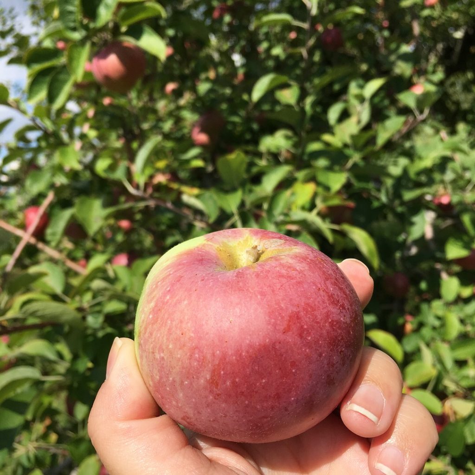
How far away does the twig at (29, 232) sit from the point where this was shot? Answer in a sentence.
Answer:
I'd estimate 679 millimetres.
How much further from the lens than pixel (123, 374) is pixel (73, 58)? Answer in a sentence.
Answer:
Pixel (73, 58) sits 199 millimetres further back.
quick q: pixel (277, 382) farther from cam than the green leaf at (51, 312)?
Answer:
No.
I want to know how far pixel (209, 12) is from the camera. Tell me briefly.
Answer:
About 880 millimetres from the camera.
